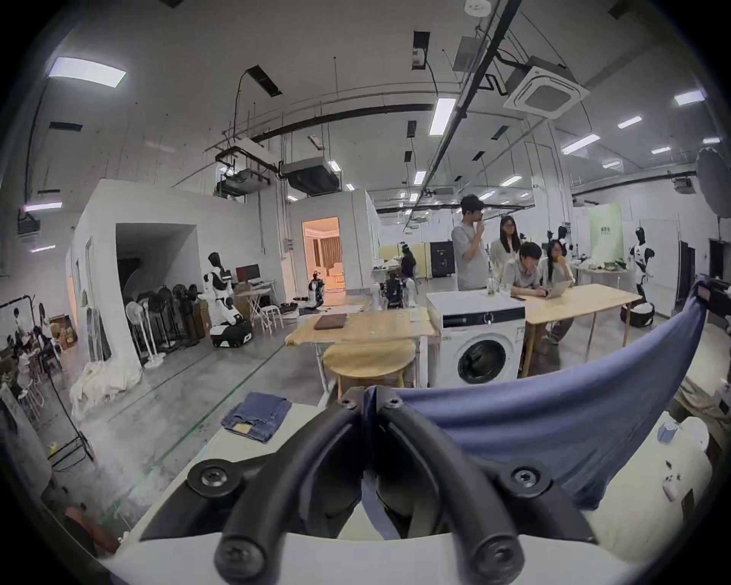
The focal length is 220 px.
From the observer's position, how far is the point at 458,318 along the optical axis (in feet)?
3.882

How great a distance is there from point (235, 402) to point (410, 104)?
470.8cm

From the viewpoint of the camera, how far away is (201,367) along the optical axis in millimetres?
2369

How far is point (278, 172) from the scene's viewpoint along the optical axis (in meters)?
4.756

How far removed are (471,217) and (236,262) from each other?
5179 millimetres

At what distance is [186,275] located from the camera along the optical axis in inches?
147.12

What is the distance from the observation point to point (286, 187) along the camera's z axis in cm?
576.6

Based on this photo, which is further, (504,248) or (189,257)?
(189,257)

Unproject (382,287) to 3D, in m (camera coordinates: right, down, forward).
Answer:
(0.215, -0.068, 2.731)

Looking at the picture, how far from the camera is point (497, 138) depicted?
555.9cm

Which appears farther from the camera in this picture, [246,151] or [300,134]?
[300,134]

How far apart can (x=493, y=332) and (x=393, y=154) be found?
8.331m

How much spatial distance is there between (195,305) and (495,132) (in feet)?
32.444

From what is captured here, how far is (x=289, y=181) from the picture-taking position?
15.163 feet

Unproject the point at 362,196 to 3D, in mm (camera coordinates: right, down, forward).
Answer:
(-91, -2762, 5826)

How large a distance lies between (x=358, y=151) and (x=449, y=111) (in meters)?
5.288

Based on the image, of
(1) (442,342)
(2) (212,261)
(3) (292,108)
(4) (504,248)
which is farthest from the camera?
(3) (292,108)

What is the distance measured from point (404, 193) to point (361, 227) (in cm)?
364.1

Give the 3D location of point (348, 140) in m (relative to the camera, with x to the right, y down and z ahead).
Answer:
(-0.573, -5.064, 6.056)

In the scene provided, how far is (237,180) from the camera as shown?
4122 millimetres

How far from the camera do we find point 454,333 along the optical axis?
1198 millimetres

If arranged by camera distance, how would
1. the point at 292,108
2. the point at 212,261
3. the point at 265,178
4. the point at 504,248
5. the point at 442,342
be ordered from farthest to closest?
the point at 265,178
the point at 292,108
the point at 212,261
the point at 504,248
the point at 442,342

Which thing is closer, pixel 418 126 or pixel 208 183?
pixel 208 183
